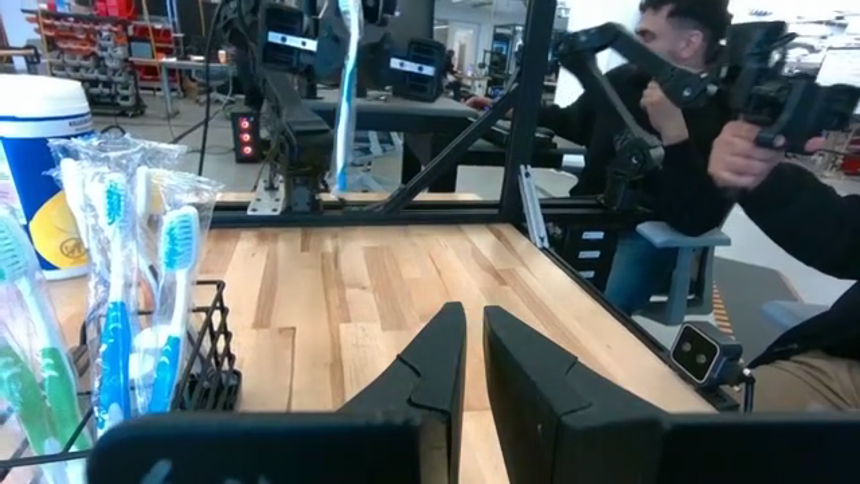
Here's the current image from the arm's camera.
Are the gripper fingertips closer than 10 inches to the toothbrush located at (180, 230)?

Yes

